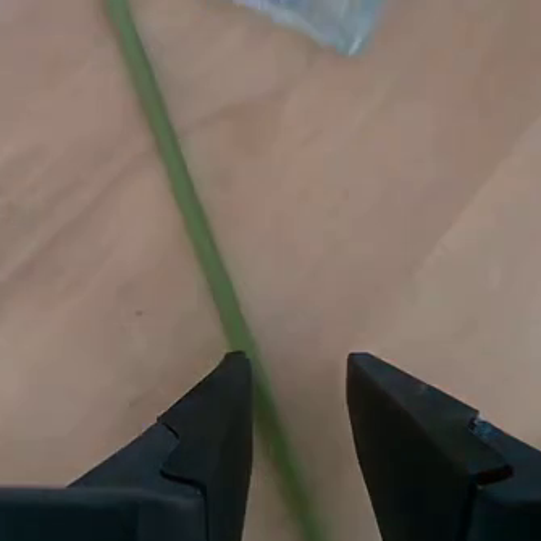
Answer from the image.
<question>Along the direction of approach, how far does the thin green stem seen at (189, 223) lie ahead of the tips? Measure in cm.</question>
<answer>2.7 cm</answer>
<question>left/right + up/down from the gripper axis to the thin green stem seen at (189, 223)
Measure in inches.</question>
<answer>left: 1.0 in, up: 1.1 in</answer>
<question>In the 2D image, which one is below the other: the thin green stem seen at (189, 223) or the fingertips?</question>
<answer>the fingertips</answer>
